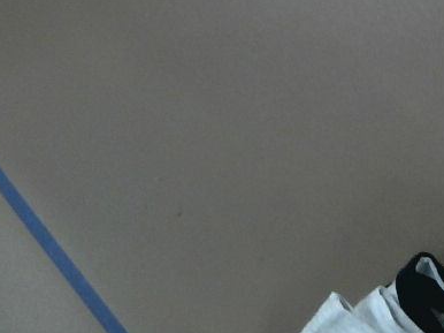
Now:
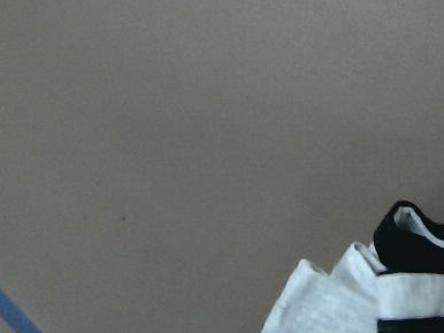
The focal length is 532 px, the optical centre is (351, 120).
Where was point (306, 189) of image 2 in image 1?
[342, 220]
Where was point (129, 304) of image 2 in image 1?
[178, 287]
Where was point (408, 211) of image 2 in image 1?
[427, 261]
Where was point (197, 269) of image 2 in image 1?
[240, 268]
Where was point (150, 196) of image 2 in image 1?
[207, 200]
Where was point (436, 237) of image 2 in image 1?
out of view
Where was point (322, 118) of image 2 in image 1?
[365, 163]
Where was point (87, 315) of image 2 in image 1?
[142, 289]
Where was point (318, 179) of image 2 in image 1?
[353, 213]
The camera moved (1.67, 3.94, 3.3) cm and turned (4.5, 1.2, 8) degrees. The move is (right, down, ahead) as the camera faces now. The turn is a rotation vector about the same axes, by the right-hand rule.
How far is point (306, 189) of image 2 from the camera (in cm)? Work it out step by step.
Same point in image 1: (342, 220)
Lens distortion: small
Without the rotation = (342, 220) rotated by (-4.5, -1.2, -8) degrees = (348, 265)
Disparity in y = 265 - 189 = 76 px
Pixels from centre = 265 - 120 = 145 px
Depth = (focal length * move down - pixels from centre * move ahead) / disparity = (532 * 3.94 - 145 * 3.3) / 76 = (2096.08 - 478.5) / 76 = 1617.58 / 76 = 21.3 cm
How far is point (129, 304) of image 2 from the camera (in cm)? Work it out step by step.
Same point in image 1: (178, 287)
Lens distortion: small
Without the rotation = (178, 287) rotated by (-4.5, -1.2, -8) degrees = (189, 360)
Disparity in x = 189 - 129 = 60 px
Pixels from centre = 189 - 351 = -162 px
Depth = (focal length * move right - pixels from centre * move ahead) / disparity = (532 * 1.67 - (-162) * 3.3) / 60 = (888.44 - (-534.6)) / 60 = 1423.04 / 60 = 23.7 cm
